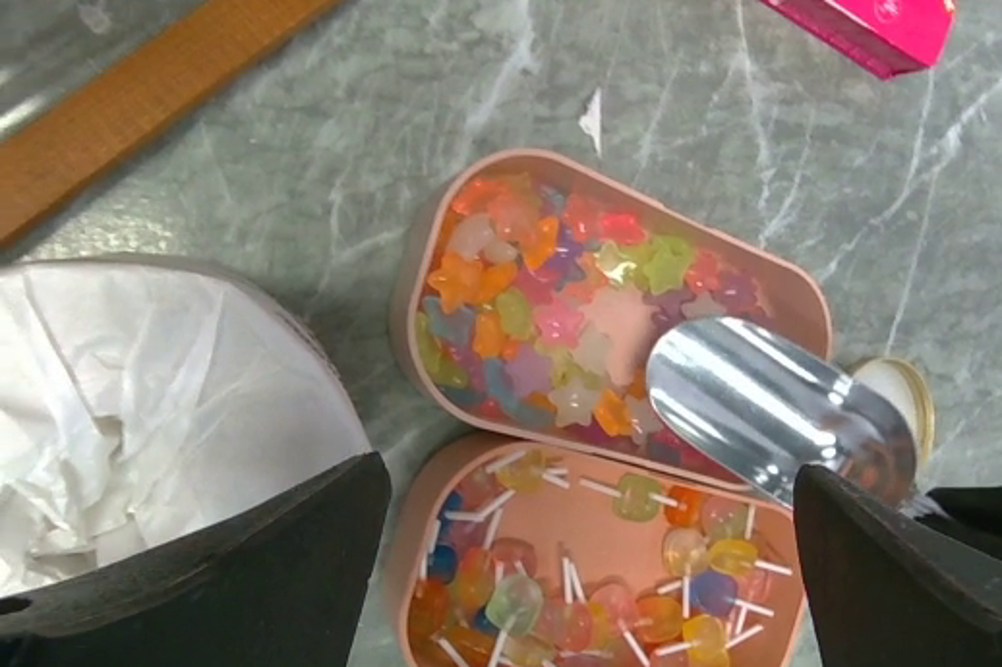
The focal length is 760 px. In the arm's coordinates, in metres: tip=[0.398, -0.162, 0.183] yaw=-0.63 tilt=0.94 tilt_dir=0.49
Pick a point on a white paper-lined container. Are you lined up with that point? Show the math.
White paper-lined container: pixel (136, 403)
Going straight down, the gripper lands at: (384, 404)
Gap right in the image: about -0.078 m
Gap up in the image: about 0.014 m
Image right, in the arm's axes = (cos(yaw), sin(yaw)) = (cos(-0.63), sin(-0.63)) = (0.808, -0.589)
Image up, in the arm's axes = (-sin(yaw), cos(yaw)) = (0.589, 0.808)
Move = gap right * image right + gap up * image up = -0.078 * (0.808, -0.589) + 0.014 * (0.589, 0.808) = (-0.055, 0.057) m
New position = tip + move = (0.398, -0.162) + (-0.055, 0.057) = (0.343, -0.105) m
Length of the move = sqrt((-0.055)^2 + 0.057^2) = 0.079 m
Lined up (within 0.02 m)? 0.079 >= 0.02, so no
